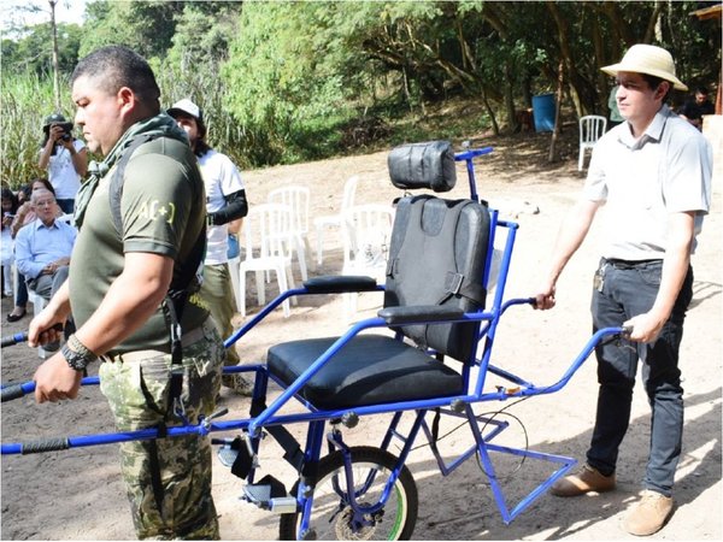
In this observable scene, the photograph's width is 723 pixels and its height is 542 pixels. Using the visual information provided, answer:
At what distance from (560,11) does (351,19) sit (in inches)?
179

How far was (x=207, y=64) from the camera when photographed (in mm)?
19109

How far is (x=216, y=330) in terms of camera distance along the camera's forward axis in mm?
2602

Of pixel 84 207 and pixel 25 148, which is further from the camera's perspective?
pixel 25 148

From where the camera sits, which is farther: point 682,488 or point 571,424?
point 571,424

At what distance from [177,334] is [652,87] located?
2.10m

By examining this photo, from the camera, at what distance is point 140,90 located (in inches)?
93.2

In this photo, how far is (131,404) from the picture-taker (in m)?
2.41

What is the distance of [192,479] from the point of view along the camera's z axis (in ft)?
8.22

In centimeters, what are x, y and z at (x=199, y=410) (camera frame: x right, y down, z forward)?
(-49, 42, 250)

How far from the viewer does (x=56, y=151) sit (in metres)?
8.88

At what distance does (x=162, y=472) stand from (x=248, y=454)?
31 cm

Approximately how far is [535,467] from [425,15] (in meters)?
9.90

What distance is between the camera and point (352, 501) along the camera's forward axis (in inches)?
119

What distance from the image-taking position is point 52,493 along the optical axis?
4.14 metres

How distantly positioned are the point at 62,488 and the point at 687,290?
10.3 ft

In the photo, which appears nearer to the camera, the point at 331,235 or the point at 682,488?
the point at 682,488

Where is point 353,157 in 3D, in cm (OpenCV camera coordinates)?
(-18, -255, 1852)

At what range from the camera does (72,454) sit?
463cm

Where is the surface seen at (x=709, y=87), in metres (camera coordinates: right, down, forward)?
(7.62, -4.03, 18.11)

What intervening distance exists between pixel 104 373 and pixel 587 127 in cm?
1439

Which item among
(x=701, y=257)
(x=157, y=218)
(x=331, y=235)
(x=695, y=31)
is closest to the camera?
(x=157, y=218)

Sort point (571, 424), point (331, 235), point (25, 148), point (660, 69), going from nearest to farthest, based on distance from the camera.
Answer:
1. point (660, 69)
2. point (571, 424)
3. point (331, 235)
4. point (25, 148)
